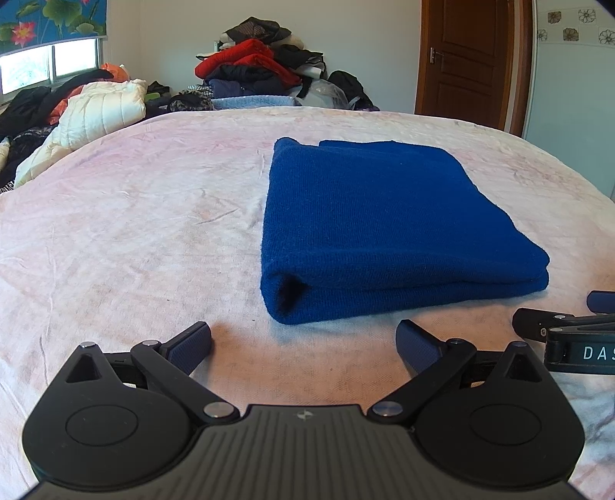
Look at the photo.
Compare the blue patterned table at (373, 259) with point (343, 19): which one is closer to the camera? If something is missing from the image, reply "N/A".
N/A
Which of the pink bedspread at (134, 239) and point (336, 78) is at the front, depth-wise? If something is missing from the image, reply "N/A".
The pink bedspread at (134, 239)
